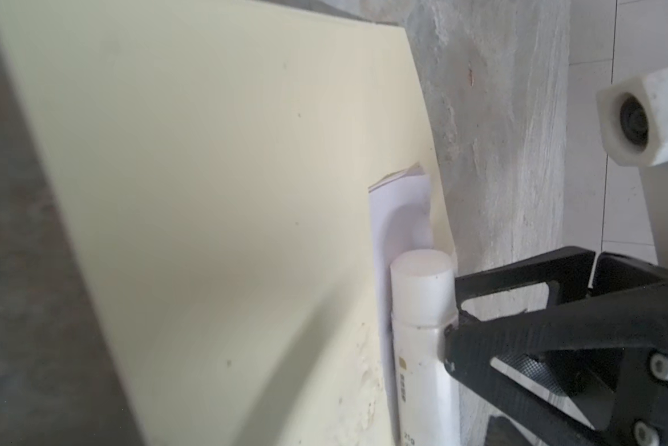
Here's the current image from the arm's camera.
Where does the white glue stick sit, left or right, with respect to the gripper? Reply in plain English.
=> Right, I think.
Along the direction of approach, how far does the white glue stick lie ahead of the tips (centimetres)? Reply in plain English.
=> Around 5.0 cm forward.
